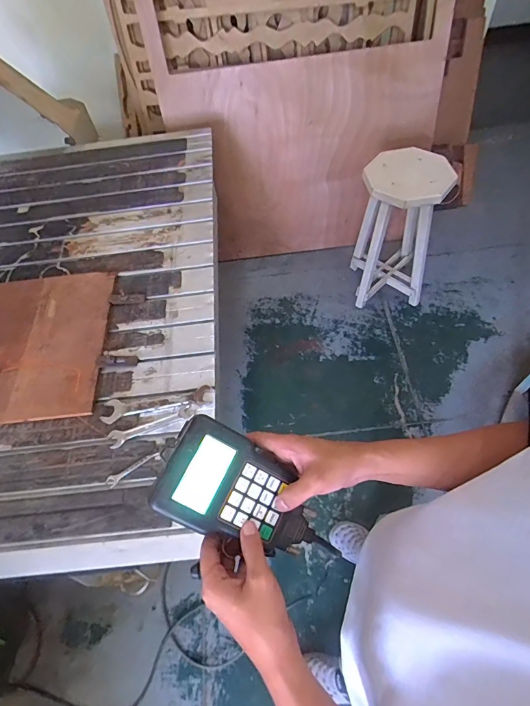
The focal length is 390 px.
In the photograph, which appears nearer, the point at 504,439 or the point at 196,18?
the point at 504,439

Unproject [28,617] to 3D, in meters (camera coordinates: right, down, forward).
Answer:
(-0.772, 0.864, 1.267)

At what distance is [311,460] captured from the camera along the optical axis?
0.422 m

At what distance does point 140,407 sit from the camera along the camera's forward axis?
2.920ft

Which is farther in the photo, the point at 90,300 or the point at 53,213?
the point at 53,213

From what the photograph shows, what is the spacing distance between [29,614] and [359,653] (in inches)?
52.34

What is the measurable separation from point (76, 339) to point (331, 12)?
166.5cm

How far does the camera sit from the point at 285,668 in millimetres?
337

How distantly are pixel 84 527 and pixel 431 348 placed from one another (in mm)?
1535

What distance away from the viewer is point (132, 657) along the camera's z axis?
1.262 metres

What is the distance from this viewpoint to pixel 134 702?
1.206 metres

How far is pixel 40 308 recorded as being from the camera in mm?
1080

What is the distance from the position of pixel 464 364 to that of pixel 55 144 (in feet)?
6.273

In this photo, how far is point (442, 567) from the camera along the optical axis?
33.8cm

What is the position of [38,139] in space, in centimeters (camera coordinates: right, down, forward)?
(-86.7, -81.7, 148.7)

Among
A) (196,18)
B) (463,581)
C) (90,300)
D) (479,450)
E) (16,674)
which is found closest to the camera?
(463,581)

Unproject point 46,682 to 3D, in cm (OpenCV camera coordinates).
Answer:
(-68.5, 103.3, 121.6)

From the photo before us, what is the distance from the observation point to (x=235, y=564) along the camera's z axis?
433mm

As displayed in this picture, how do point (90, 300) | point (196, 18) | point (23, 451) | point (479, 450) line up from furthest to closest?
point (196, 18) → point (90, 300) → point (23, 451) → point (479, 450)

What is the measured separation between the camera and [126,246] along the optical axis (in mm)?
1191

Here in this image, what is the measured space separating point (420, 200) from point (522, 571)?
1432 millimetres

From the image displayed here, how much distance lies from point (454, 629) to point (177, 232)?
1.151 m

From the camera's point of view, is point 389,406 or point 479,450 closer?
point 479,450
